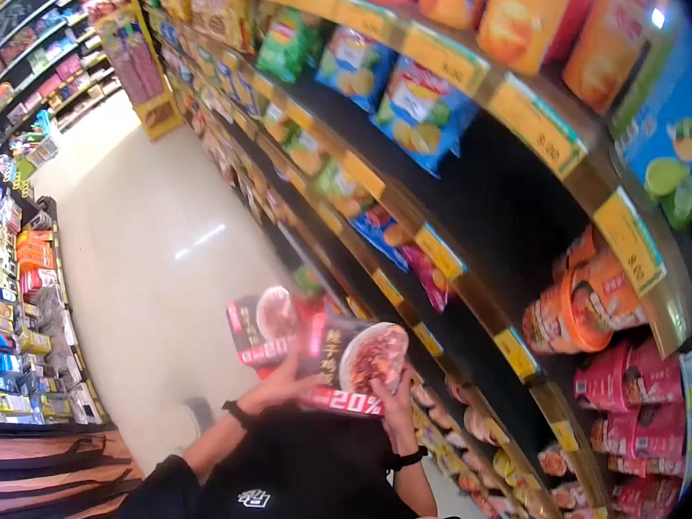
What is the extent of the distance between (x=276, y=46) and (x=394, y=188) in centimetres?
39.7

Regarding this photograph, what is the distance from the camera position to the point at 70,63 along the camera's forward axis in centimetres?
156.2

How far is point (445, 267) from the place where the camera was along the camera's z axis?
0.415m

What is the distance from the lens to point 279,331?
67.2 cm

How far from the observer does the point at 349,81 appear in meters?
0.463

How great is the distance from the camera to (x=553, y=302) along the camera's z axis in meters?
0.293

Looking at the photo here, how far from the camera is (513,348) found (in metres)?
0.365

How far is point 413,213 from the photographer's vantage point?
441mm

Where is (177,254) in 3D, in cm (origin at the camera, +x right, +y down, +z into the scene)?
(-138.3, -3.6, 211.2)

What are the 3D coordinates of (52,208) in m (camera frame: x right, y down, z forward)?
(-2.519, -0.427, 1.505)

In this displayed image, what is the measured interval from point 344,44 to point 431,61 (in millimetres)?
300

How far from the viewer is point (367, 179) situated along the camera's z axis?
46.1 cm

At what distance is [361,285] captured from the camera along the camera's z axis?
871 mm

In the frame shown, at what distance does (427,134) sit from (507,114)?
221 mm

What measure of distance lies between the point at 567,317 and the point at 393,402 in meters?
0.291

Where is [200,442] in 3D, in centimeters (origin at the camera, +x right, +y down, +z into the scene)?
(-23.2, 31.4, 37.4)

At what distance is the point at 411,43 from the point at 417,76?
155 mm

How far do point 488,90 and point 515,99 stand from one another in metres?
0.026
